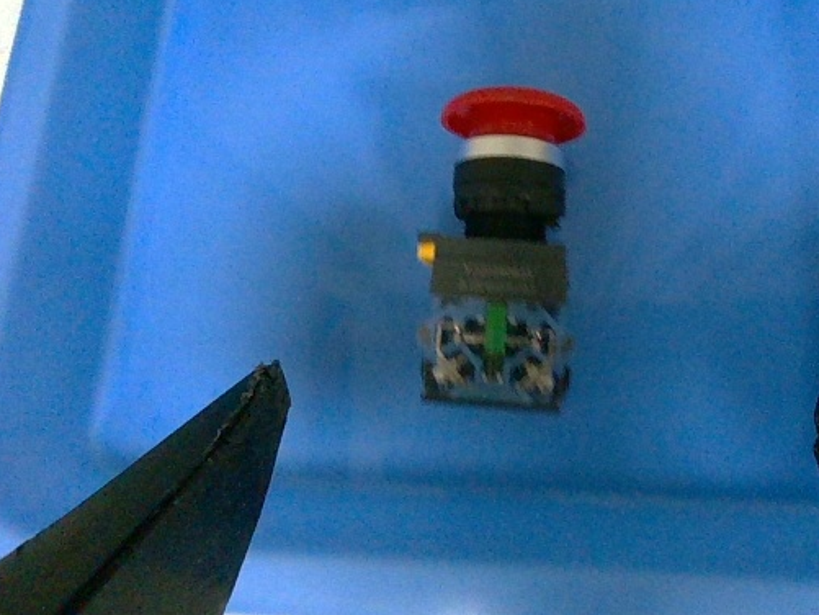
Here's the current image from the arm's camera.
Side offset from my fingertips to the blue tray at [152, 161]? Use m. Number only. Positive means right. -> -0.109
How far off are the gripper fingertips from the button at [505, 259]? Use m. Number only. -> 0.052
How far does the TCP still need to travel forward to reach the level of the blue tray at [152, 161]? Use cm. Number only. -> 10.7
